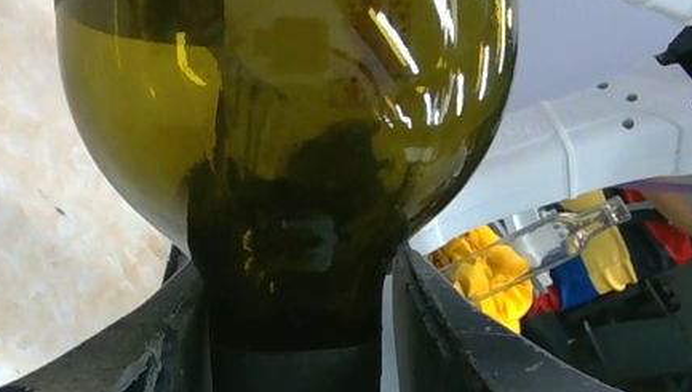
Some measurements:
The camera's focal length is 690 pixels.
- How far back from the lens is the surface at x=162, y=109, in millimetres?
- Roughly 91 mm.
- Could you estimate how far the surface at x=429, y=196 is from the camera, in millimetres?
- Roughly 102 mm.
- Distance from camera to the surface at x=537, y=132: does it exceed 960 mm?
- No.
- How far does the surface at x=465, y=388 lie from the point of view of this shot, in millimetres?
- Roughly 80 mm.
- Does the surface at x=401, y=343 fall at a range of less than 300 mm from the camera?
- Yes.
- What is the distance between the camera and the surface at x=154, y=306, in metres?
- Roughly 0.108 m.
